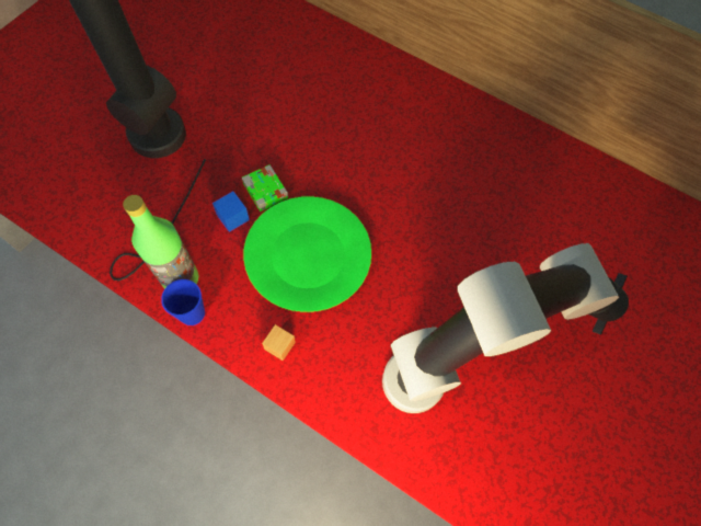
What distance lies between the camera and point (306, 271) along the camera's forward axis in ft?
3.717

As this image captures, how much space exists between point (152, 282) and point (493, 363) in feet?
2.330

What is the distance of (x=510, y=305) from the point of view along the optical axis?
682mm

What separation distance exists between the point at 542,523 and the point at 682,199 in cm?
80.0

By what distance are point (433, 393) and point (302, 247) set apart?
0.427 metres

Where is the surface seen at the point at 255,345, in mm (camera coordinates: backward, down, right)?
(-1067, 163, -187)

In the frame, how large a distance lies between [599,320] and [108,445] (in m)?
1.389

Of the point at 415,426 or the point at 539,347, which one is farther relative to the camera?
the point at 539,347

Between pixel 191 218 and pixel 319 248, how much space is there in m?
0.288

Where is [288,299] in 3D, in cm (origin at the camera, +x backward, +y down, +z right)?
(-109.4, 7.4, -12.5)

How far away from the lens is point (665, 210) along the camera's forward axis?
1238 mm

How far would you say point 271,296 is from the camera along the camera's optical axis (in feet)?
3.583

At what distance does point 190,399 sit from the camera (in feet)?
5.458

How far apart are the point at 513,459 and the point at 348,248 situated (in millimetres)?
523

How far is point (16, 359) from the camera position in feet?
5.545

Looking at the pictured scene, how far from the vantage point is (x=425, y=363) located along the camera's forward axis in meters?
0.855

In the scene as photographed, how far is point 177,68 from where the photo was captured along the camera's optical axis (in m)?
1.348

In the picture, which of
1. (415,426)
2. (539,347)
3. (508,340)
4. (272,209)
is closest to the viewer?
(508,340)

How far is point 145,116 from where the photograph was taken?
110.8cm

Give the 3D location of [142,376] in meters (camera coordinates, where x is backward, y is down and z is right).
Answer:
(-1.686, 0.354, -0.648)

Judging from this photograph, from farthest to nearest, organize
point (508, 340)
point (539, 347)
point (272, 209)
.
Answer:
point (272, 209), point (539, 347), point (508, 340)

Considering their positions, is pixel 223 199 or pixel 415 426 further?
pixel 223 199
